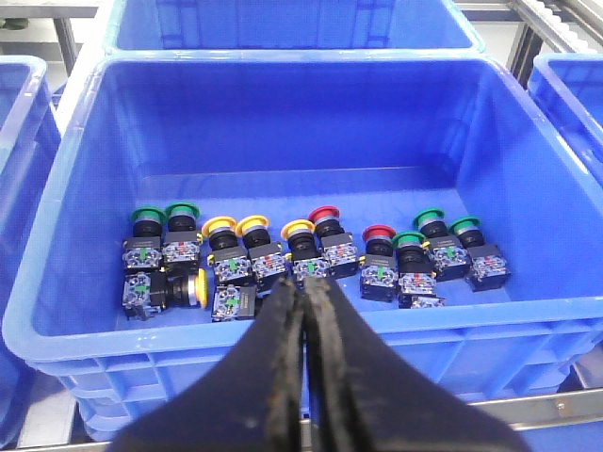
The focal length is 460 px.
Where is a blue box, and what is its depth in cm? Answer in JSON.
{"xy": [392, 25], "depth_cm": 76.4}
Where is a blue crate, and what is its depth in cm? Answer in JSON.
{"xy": [386, 140], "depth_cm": 57.9}
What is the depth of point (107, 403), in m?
0.326
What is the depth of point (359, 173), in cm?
60.2
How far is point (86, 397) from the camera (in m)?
0.317
